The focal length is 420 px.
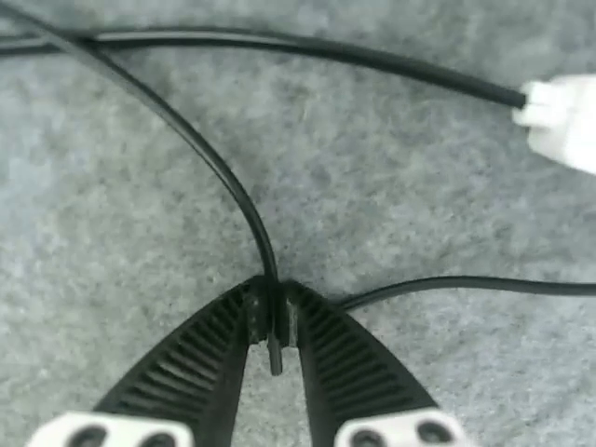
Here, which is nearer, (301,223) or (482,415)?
(301,223)

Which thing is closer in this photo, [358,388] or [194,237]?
[358,388]

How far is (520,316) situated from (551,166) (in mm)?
52

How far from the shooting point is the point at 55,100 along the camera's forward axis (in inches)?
4.49

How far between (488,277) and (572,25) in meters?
0.077

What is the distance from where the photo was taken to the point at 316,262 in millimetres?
133

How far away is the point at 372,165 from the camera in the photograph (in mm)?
125

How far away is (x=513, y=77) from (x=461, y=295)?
69 mm

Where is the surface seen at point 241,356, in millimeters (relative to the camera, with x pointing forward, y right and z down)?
(108, -13, 35)

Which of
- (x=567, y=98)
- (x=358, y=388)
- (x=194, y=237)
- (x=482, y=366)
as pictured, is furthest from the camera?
(x=482, y=366)

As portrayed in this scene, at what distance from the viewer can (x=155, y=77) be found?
0.113m

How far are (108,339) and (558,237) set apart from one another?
14.9 centimetres

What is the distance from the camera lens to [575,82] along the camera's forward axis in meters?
0.109

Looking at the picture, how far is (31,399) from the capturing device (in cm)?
14.2

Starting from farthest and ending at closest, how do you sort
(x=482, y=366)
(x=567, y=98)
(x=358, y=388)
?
(x=482, y=366)
(x=567, y=98)
(x=358, y=388)

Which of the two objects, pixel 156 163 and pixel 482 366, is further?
pixel 482 366

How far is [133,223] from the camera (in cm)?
12.6

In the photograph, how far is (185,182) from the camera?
4.87 inches

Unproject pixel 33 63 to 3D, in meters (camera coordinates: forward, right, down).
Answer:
(0.111, -0.068, -0.041)

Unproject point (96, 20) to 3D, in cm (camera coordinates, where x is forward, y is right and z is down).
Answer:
(10.8, -5.0, -5.1)

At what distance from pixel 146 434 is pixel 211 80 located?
85 mm

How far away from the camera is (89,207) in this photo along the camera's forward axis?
0.406 feet
